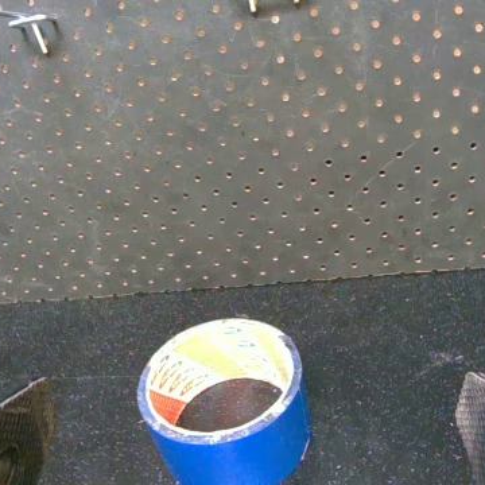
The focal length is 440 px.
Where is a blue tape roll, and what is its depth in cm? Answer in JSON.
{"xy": [251, 453], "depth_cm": 21.6}
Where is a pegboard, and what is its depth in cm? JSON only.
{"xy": [314, 140], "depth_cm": 32.4}
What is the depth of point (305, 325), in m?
0.34
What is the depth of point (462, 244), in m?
0.35
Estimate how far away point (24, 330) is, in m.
0.39
